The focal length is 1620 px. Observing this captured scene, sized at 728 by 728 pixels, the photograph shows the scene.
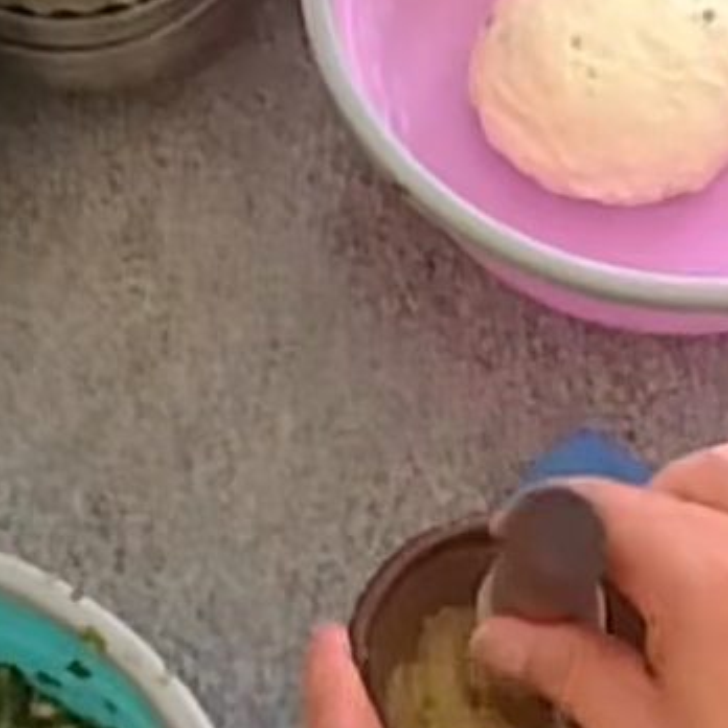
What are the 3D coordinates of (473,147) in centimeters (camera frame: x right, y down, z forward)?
(4.7, -9.3, 69.4)

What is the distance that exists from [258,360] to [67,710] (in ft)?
0.564

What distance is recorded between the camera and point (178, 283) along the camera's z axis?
0.687 meters

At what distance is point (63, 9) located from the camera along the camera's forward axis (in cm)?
63.5

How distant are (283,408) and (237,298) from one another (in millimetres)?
55

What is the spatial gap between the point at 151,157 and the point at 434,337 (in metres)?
0.150

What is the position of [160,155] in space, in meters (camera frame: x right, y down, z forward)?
(-0.088, -0.090, 0.713)

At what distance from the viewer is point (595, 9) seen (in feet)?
2.139

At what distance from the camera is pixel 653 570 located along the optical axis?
1.307ft

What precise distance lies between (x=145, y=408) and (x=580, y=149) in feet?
0.673

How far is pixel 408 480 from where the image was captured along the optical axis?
0.644 metres

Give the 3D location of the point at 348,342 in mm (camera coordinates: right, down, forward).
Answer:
(-6, -9, 672)

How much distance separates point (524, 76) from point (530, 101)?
0.011 meters

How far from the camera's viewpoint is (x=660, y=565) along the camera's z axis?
398 millimetres

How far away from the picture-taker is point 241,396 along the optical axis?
0.664m

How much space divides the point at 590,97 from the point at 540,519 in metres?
0.292

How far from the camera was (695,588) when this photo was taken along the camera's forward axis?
39.3cm

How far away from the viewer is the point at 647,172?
0.649 metres
